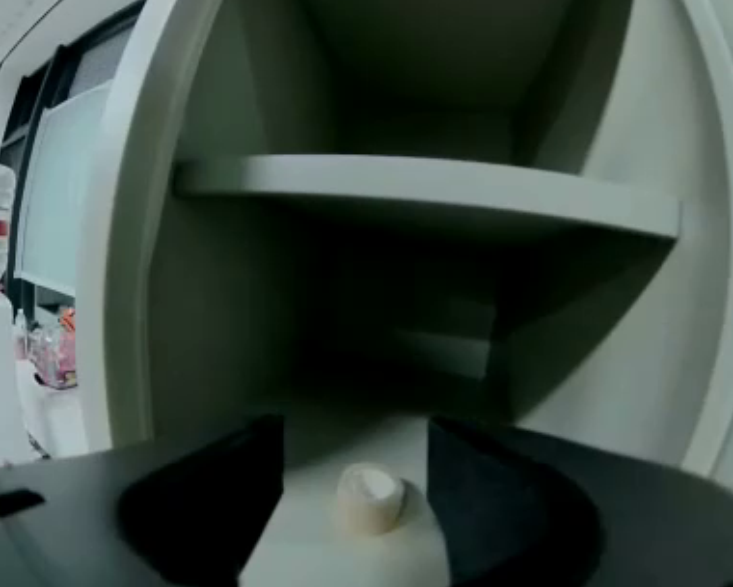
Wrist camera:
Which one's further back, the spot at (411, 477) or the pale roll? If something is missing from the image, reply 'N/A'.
spot at (411, 477)
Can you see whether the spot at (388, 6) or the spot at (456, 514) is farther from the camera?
spot at (388, 6)
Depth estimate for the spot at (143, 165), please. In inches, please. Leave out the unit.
4.1
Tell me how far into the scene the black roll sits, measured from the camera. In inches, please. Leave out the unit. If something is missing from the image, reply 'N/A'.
N/A
